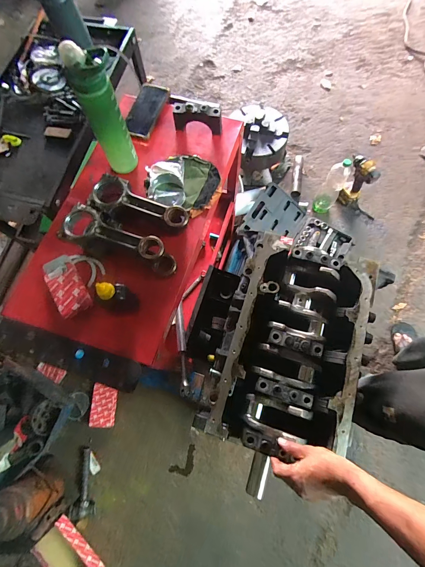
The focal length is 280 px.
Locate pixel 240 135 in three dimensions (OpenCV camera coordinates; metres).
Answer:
(0.072, -0.383, 0.736)

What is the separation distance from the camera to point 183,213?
1.982 feet

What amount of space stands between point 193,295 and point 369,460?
3.268ft

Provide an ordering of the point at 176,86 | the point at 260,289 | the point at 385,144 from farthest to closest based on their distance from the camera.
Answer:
the point at 176,86
the point at 385,144
the point at 260,289

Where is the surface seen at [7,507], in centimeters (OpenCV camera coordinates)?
(-61.2, 66.9, 84.8)

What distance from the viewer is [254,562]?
1073 millimetres

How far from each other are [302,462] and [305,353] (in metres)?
0.210

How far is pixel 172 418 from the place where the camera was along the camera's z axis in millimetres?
1177

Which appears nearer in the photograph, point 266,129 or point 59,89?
point 59,89

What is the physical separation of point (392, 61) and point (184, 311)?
7.495ft

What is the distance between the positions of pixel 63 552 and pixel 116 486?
0.766ft

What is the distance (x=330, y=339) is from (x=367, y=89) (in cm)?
185.7

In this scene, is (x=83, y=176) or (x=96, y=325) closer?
(x=96, y=325)

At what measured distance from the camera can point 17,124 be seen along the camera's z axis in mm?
807

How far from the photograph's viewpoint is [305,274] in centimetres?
70.5

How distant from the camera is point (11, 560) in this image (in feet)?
3.005

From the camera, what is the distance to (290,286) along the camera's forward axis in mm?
690

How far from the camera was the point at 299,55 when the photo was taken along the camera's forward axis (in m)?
1.971

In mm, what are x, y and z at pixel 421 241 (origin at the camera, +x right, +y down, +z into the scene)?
(1048, -211, 1419)

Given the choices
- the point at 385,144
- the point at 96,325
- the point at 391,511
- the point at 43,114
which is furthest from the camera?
the point at 385,144

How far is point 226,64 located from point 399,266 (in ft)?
5.686

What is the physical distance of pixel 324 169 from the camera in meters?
1.597
